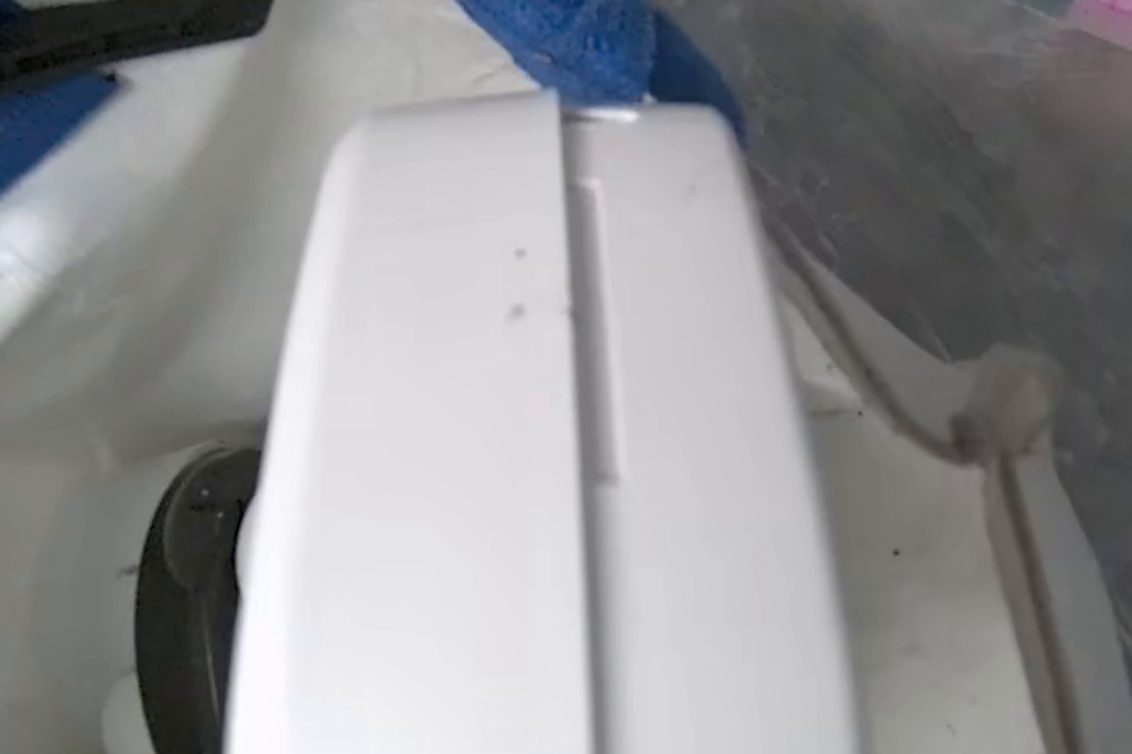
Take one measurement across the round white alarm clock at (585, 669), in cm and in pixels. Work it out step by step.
Physical size ≈ 3.9 cm
Edges: (230, 702), (844, 645)
Size in pixels = √((844 − 230)² + (702 − 645)²) = 617 px
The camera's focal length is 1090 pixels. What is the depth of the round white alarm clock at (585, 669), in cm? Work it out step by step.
Depth = focal length × physical size / size in pixels = 1090 × 3.9 / 617 = 6.9 cm
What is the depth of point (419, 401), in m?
0.08
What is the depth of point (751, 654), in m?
0.07
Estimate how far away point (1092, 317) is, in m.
0.43
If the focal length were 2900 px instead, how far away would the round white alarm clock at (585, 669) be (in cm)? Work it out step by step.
Depth = focal length × physical size / size in pixels = 2900 × 3.9 / 617 = 18.3 cm
